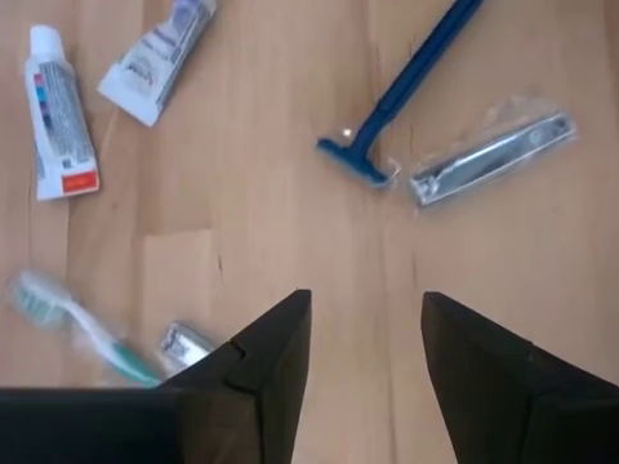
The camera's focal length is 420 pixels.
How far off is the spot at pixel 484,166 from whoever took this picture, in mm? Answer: Approx. 184 millimeters.
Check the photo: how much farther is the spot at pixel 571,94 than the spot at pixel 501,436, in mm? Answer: Approx. 123 millimeters.
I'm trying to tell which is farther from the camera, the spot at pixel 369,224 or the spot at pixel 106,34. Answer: The spot at pixel 106,34.
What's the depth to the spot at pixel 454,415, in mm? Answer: Approx. 82 millimeters.
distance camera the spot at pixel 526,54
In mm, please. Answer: Approx. 195 millimeters.
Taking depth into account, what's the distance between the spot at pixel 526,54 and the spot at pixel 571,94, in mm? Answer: Approx. 29 millimeters.
